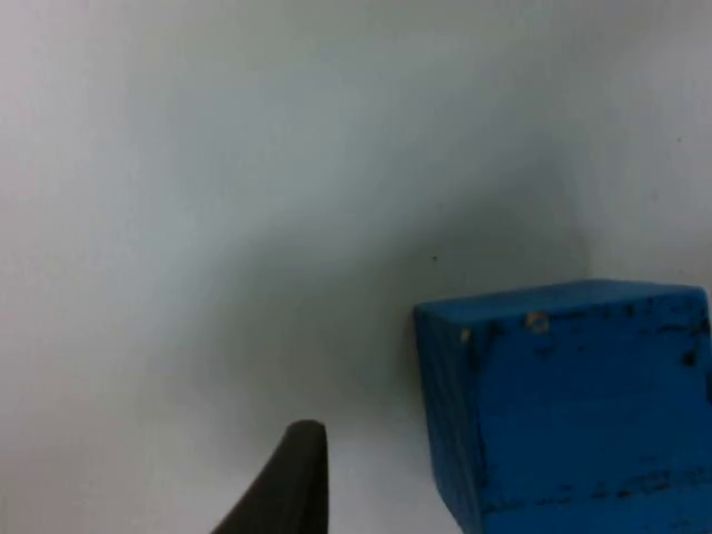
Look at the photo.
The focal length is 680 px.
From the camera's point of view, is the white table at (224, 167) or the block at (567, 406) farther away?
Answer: The white table
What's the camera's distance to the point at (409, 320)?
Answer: Approximately 17.1 centimeters
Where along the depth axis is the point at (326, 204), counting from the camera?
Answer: Approximately 16.9 centimeters
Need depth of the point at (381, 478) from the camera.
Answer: Approximately 17.1 centimeters
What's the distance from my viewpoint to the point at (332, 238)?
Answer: Approximately 16.9 centimeters
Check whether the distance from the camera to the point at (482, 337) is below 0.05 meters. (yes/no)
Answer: No
